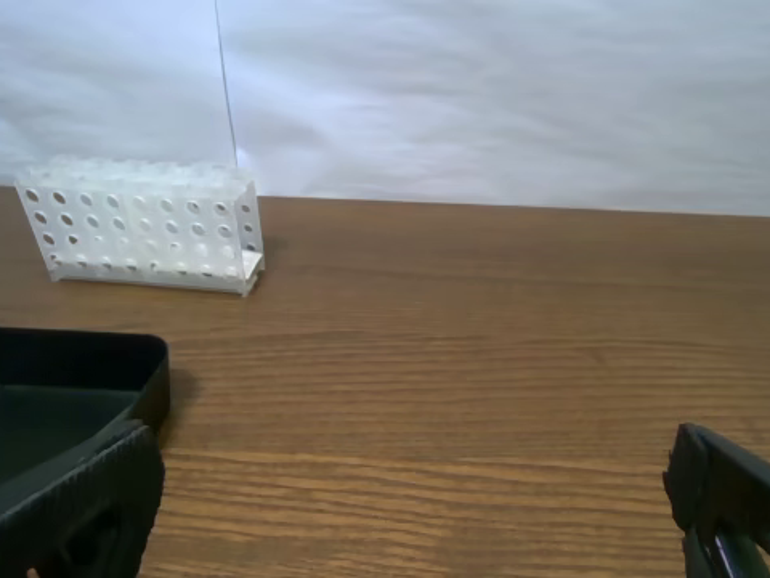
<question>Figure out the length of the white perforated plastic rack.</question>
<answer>Maybe 19.0 cm.</answer>
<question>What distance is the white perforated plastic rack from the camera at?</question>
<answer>I'd estimate 44.0 cm.</answer>
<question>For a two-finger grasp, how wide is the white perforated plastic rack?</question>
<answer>Close to 10.2 cm.</answer>
